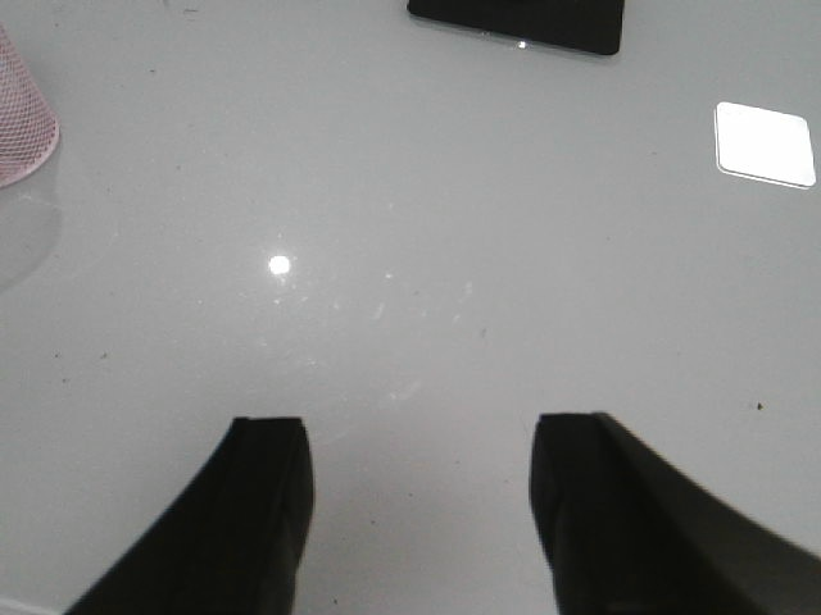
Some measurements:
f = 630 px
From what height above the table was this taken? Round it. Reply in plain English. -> The camera is 0.31m above the table.
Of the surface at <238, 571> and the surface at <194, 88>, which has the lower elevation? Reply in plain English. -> The one that's lower is the surface at <194, 88>.
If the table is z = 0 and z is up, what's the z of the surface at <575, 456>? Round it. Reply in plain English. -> Relative to the table, the height of the surface at <575, 456> is 0.21m.
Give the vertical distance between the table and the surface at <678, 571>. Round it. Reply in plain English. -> Relative to the table, the height of the surface at <678, 571> is 0.23m.
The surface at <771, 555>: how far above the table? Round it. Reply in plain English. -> The surface at <771, 555> is 0.24m above the table.
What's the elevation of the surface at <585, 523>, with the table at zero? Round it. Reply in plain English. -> Measured up from the table, the surface at <585, 523> is at 0.22m.
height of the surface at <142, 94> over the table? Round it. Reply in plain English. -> Relative to the table, the height of the surface at <142, 94> is 0.00m.
